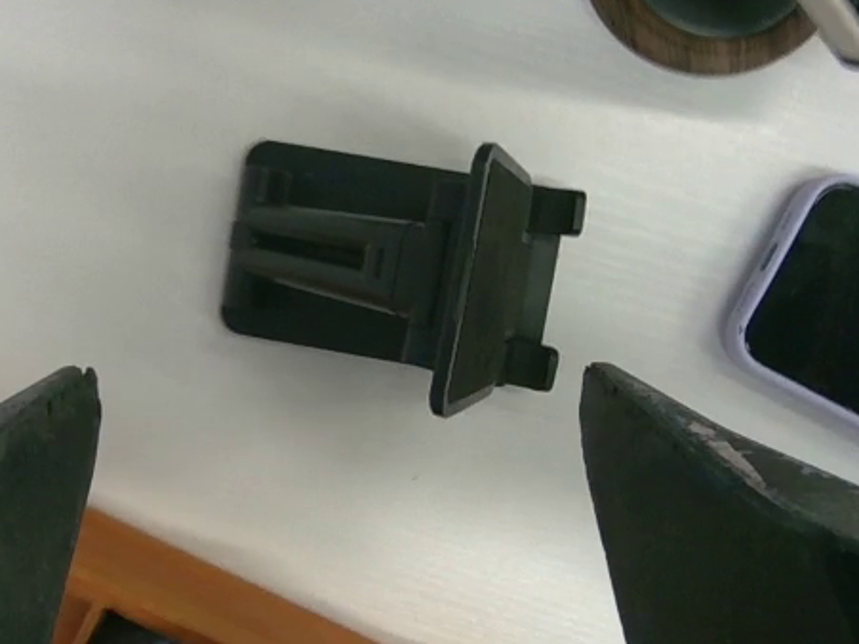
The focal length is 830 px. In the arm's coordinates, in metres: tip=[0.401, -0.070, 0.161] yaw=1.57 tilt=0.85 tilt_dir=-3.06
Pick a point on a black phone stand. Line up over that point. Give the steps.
Black phone stand: at (393, 258)
Where the gripper would land: (378, 321)
Gap right in the picture ≈ 0.008 m
Gap up in the picture ≈ 0.022 m
Picture right, in the arm's axes = (cos(yaw), sin(yaw)) = (cos(1.57), sin(1.57)) = (0.001, 1.000)
Picture up, in the arm's axes = (-sin(yaw), cos(yaw)) = (-1.000, 0.001)
Move = gap right · picture right + gap up · picture up = 0.008 · (0.001, 1.000) + 0.022 · (-1.000, 0.001) = (-0.022, 0.008) m
New position = tip + move = (0.401, -0.070) + (-0.022, 0.008) = (0.379, -0.062) m
Distance to move = √((-0.022)² + 0.008²) = 0.023 m
Already lined up (within 0.02 m)? 0.023 ≥ 0.02, so no
